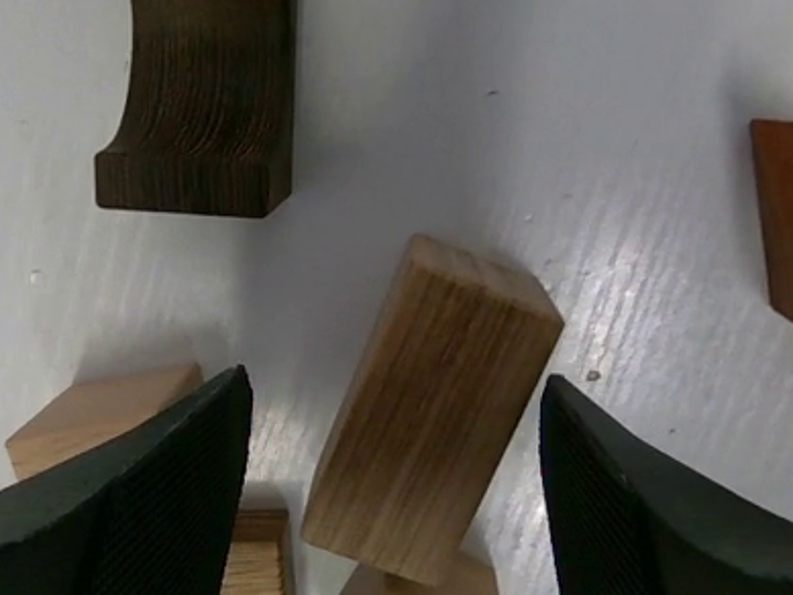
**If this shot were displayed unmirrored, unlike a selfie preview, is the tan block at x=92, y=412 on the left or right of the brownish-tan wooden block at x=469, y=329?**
Left.

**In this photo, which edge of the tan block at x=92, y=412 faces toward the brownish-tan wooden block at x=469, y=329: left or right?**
Right.

